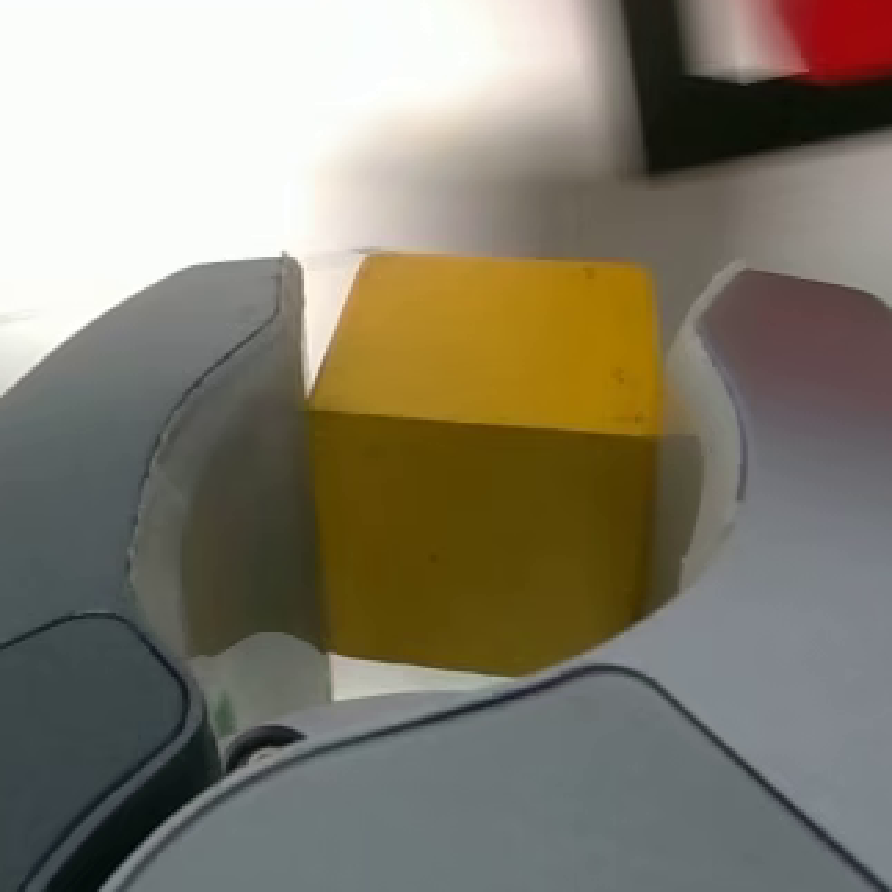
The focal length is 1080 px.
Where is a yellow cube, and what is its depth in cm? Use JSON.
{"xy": [470, 553], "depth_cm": 12.0}
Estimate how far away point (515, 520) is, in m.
0.12
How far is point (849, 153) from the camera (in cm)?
20.2
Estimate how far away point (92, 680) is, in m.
0.07
